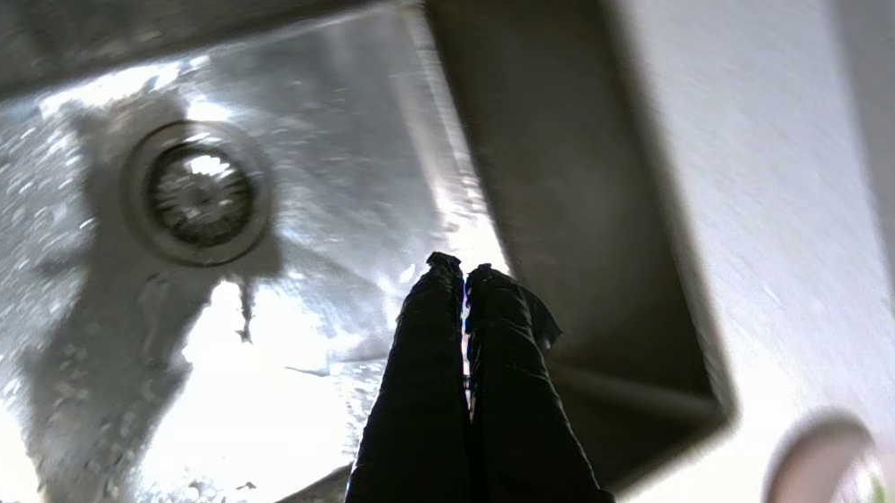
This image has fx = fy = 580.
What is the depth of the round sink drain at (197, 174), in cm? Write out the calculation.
Actual size ≈ 11.6 cm
Edges: (197, 122), (197, 264)
Size in pixels = 264 − 122 = 142 px
Depth = focal length × actual size / size in pixels = 580 × 11.6 / 142 = 47.4 cm
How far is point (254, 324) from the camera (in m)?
0.506
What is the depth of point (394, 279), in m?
0.541
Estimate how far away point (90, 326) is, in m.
0.459
